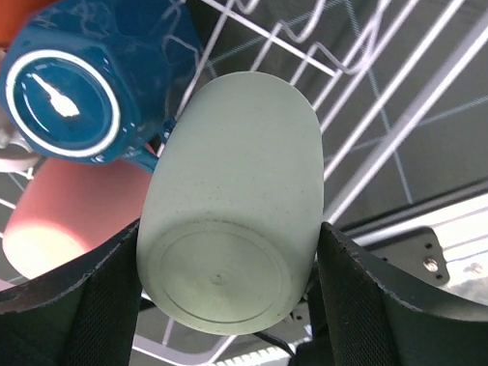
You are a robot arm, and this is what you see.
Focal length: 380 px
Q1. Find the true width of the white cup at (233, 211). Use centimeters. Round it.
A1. Looks like 6 centimeters.

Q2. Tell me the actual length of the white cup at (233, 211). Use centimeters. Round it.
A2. About 10 centimeters, I think.

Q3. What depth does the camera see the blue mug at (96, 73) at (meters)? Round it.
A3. 0.15 meters or so.

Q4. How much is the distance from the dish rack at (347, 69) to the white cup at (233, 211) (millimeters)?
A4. The distance is about 206 millimeters.

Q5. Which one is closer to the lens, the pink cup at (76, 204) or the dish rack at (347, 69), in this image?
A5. The pink cup, it seems.

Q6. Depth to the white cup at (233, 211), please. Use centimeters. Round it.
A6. Depth: 10 centimeters.

